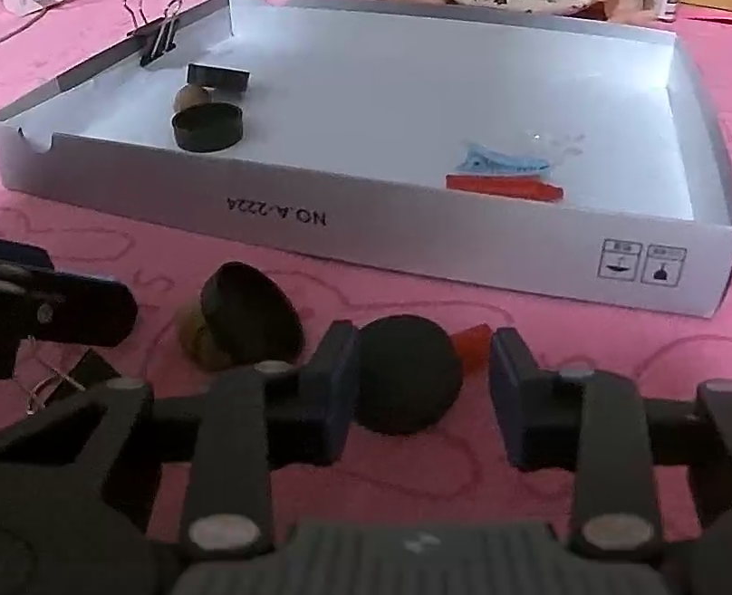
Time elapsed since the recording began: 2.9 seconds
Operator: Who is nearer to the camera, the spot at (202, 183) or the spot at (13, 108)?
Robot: Of the spot at (13, 108) and the spot at (202, 183), the one nearer the lens is the spot at (202, 183).
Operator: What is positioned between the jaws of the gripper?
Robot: A dark round object is positioned between the jaws, although it is not clear whether they are touching it.
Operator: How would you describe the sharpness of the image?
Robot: The image is somewhat soft and lacks fine detail.
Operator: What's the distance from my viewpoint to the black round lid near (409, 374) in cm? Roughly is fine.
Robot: The black round lid near (409, 374) has a depth from the camera of 16 centimeters.
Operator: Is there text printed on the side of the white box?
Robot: Yes, there is text printed on the side of the white box.
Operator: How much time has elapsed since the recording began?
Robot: The time elapsed since the recording began is 2.9 seconds.
